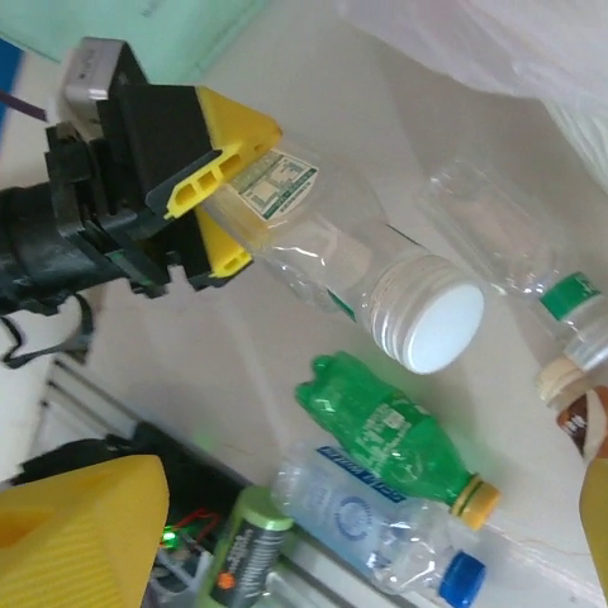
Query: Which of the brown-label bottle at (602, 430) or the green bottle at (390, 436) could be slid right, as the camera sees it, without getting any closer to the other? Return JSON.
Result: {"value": "the brown-label bottle"}
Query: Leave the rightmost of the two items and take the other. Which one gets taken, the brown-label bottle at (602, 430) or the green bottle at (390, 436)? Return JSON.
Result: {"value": "the green bottle"}
